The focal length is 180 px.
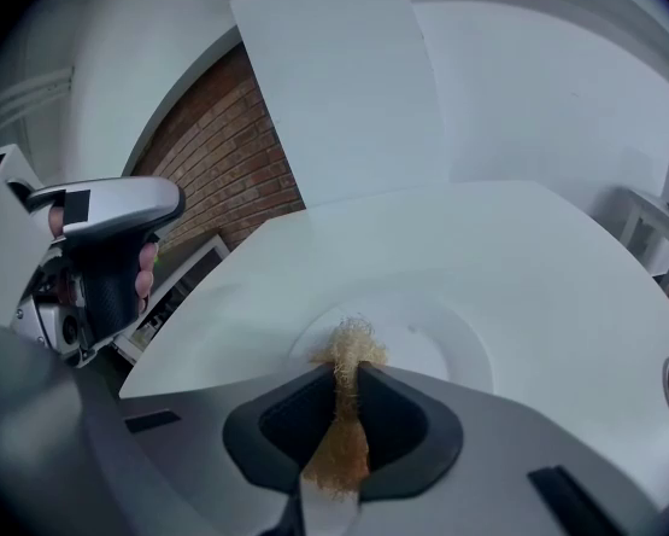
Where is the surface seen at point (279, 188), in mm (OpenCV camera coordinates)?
(-234, -330, 724)

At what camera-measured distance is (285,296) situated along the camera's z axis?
24.8 cm

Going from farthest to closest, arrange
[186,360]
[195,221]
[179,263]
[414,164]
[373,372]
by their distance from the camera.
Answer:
[195,221]
[179,263]
[414,164]
[186,360]
[373,372]

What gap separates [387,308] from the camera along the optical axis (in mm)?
175

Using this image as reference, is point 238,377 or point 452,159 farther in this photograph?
point 452,159

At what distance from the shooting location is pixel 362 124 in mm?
359

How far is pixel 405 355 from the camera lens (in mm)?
137

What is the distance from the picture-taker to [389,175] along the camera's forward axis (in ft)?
1.364

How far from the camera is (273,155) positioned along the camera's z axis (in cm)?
63.6

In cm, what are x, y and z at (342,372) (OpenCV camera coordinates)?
(0.4, 6.1, 9.8)

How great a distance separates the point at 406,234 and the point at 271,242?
30.2 cm

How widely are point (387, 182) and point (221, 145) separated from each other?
2.399 feet

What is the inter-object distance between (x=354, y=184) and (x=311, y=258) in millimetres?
273

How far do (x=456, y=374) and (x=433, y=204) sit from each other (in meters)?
0.311

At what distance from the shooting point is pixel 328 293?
8.78 inches

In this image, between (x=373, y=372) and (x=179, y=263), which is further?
(x=179, y=263)

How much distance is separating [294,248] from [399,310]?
9.77 inches

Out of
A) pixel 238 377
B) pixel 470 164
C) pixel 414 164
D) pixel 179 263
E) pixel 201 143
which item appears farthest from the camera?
pixel 179 263

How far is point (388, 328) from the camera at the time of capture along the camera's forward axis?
0.161 metres

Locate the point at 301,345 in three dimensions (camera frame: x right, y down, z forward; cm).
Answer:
(-3.2, 7.4, 16.6)

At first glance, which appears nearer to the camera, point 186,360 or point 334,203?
point 186,360

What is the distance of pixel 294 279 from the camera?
271mm

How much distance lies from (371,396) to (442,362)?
75 mm
